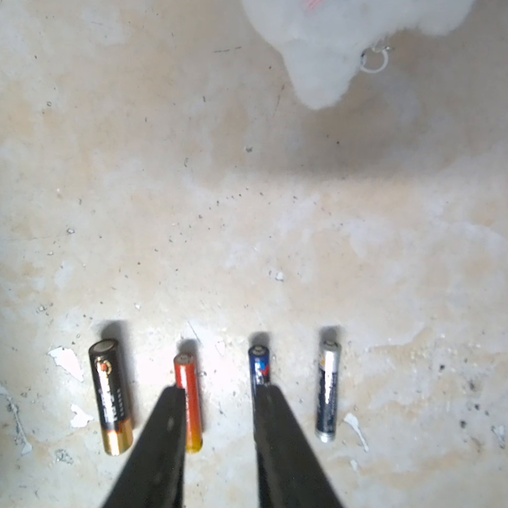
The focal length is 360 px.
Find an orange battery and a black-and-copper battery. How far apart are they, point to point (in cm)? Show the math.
Orange battery: pixel (188, 371), depth ~ 16.8 cm
Black-and-copper battery: pixel (111, 397), depth ~ 16.9 cm
Offset in the image plane ~ 3.8 cm
Depth offset = 16.9 - 16.8 = 0.1 cm
Total distance = sqrt(offset in the image plane**2 + depth offset**2) = sqrt(3.8**2 + 0.1**2) = 3.8 cm
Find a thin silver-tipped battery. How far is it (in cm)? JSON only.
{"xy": [327, 389], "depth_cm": 16.3}
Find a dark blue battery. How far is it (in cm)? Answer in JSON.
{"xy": [260, 368], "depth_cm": 16.5}
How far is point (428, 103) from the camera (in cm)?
15.2
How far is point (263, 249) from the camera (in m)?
0.166
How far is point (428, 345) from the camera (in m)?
0.165
